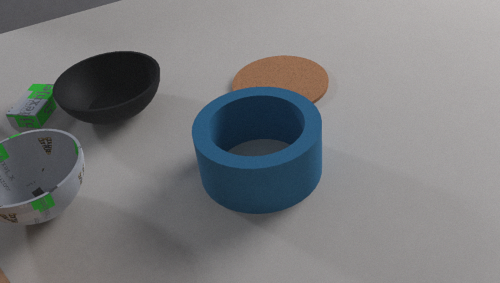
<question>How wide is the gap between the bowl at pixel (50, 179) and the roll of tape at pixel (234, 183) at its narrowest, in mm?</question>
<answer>85</answer>
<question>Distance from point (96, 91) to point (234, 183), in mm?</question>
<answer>230</answer>
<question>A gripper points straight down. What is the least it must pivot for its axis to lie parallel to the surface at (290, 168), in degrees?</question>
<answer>0</answer>
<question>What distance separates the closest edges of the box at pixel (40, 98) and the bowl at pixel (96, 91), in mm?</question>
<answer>18</answer>
